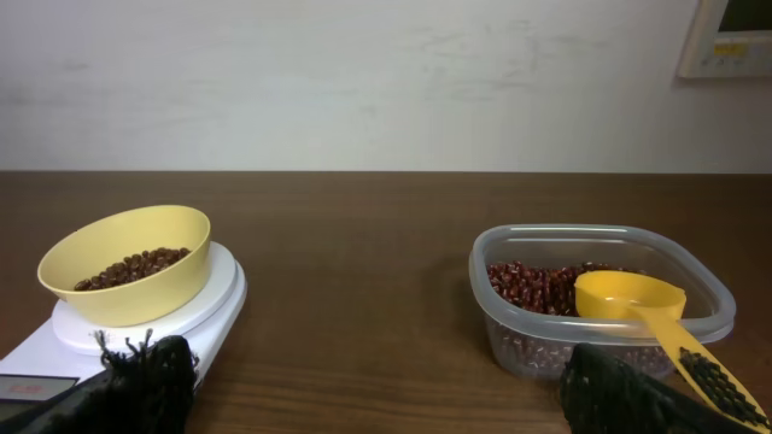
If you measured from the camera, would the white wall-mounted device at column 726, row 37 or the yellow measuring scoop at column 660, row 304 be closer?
the yellow measuring scoop
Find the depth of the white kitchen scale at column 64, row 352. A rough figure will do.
0.29 m
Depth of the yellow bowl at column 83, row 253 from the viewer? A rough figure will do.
0.33 m
